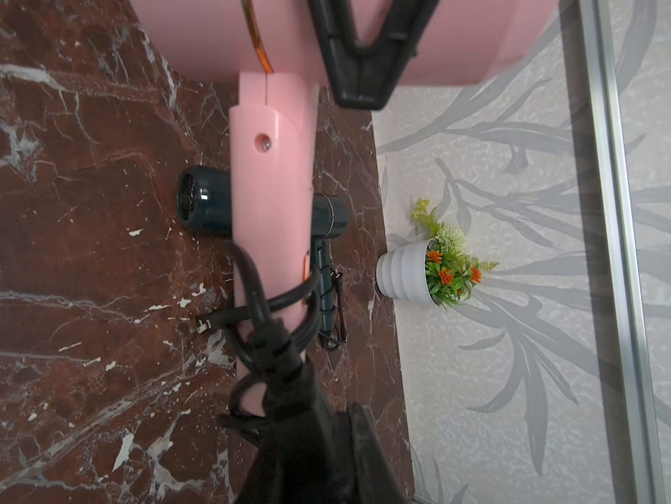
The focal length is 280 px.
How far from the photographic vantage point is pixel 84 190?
24.0cm

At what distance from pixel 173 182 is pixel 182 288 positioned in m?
0.110

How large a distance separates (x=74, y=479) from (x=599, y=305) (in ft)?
2.363

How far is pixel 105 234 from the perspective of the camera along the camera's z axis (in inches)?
9.77

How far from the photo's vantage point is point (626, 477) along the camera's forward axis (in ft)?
1.611

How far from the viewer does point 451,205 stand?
631 mm

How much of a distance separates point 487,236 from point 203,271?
54.0cm

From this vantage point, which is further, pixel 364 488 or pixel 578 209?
pixel 578 209

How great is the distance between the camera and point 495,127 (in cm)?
57.5

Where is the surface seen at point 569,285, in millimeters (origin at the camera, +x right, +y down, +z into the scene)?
(408, 55, 525)

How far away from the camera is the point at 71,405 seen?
0.219 meters

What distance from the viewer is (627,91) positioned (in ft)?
1.541

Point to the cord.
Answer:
(251, 283)

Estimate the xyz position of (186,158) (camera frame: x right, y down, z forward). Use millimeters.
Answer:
(-173, -100, 316)

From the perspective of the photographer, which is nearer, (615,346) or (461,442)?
(615,346)

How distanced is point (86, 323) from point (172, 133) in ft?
0.656

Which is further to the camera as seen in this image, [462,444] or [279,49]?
[462,444]

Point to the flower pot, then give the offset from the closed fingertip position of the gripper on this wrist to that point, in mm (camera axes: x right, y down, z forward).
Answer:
(402, 270), offset (137, -17, 480)

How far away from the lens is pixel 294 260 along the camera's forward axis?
0.111 meters
